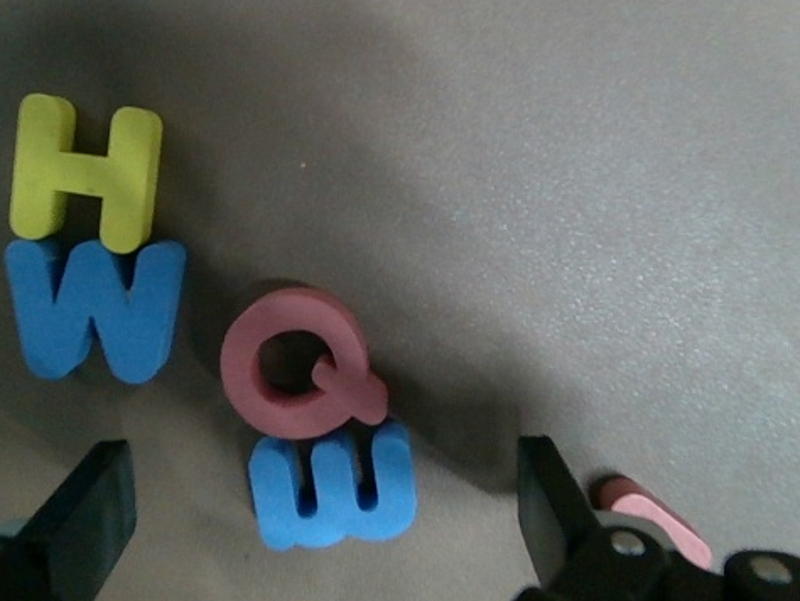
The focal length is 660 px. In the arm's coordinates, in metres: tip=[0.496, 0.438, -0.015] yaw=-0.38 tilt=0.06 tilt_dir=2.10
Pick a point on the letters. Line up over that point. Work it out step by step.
Letters: pixel (140, 330)
Going straight down, the gripper lands at: (326, 448)
Offset right in the picture ≈ -0.038 m
Offset up in the picture ≈ 0.035 m
Picture right, in the arm's axes = (cos(yaw), sin(yaw)) = (cos(-0.38), sin(-0.38)) = (0.929, -0.371)
Picture up, in the arm's axes = (-sin(yaw), cos(yaw)) = (0.371, 0.929)
Move = offset right · picture right + offset up · picture up = -0.038 · (0.929, -0.371) + 0.035 · (0.371, 0.929) = (-0.022, 0.047) m
Target = tip + move = (0.496, 0.438) + (-0.022, 0.047) = (0.474, 0.485) m
Length of the move = √((-0.022)² + 0.047²) = 0.052 m
Already lined up (within 0.02 m)? 0.052 ≥ 0.02, so no
